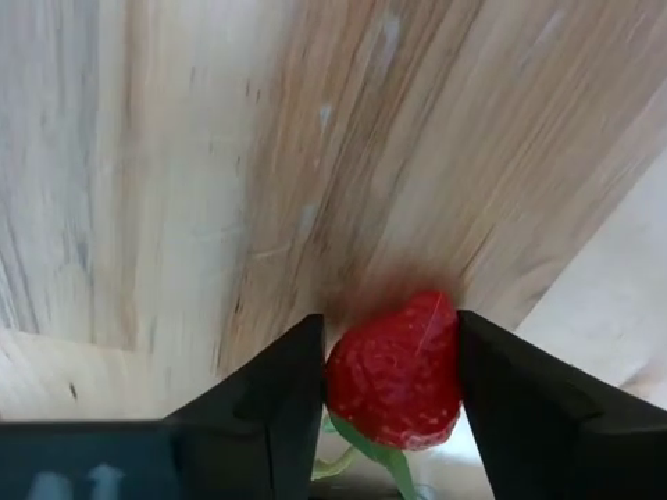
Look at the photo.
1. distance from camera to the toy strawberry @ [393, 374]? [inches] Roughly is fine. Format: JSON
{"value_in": 4}
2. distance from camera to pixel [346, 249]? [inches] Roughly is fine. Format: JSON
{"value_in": 4}
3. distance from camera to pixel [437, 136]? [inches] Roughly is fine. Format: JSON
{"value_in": 3}
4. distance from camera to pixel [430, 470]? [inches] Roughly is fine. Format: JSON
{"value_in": 6}
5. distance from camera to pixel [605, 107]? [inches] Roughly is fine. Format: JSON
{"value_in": 3}
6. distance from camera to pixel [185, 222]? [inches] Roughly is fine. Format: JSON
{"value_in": 4}
